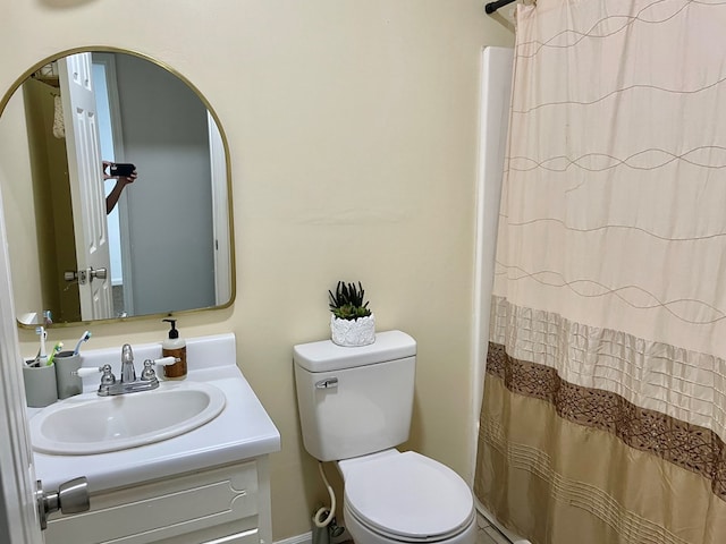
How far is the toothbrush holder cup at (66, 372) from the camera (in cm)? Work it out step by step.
Edge pixels: (67, 350), (72, 396)
Actual size across the view ≈ 12.4 cm
Size in pixels = √((72 − 67)² + (396 − 350)²) = 46 px
Focal length ≈ 540 px
Depth = focal length × actual size / size in pixels = 540 × 12.4 / 46 = 145.6 cm
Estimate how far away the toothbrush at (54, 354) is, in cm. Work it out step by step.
Edge pixels: (61, 342), (46, 365)
Actual size across the view ≈ 7.5 cm
Size in pixels = √((61 − 46)² + (365 − 342)²) = 27 px
Depth = focal length × actual size / size in pixels = 540 × 7.5 / 27 = 150.0 cm
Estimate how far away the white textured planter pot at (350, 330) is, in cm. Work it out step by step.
Edge pixels: (330, 330), (375, 330)
Actual size across the view ≈ 14.9 cm
Size in pixels = 375 − 330 = 45 px
Depth = focal length × actual size / size in pixels = 540 × 14.9 / 45 = 178.8 cm
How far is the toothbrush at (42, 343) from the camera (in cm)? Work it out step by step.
Edge pixels: (41, 325), (42, 360)
Actual size across the view ≈ 9.2 cm
Size in pixels = √((42 − 41)² + (360 − 325)²) = 35 px
Depth = focal length × actual size / size in pixels = 540 × 9.2 / 35 = 141.9 cm
